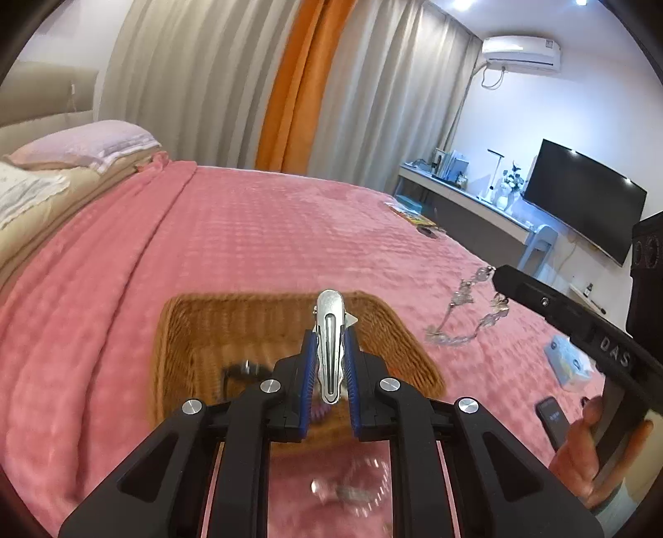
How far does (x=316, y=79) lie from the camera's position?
5.000ft

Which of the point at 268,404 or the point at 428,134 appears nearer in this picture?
the point at 268,404

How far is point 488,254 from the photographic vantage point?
1.606 m

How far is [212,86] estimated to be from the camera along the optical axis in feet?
4.225

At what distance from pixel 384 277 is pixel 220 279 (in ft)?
1.096

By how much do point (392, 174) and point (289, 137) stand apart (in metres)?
1.011

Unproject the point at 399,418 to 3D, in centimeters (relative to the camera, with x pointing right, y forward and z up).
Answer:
(2.0, 6.3, -4.2)

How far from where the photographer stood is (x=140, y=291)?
0.312 m

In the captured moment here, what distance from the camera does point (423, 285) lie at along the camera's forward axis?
1.837 feet

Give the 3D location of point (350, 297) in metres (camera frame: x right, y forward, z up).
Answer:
(0.027, 0.350, -0.032)

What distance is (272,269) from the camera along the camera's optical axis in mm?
465

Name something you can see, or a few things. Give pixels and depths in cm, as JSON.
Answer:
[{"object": "wicker basket", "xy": [199, 331], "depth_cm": 27.2}]

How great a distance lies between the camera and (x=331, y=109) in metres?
1.728

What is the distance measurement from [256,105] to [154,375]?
1904 mm

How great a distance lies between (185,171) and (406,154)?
190.5 centimetres

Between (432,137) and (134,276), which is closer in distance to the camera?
(134,276)

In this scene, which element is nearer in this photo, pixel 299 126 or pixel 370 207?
pixel 370 207

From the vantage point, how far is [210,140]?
1515 mm
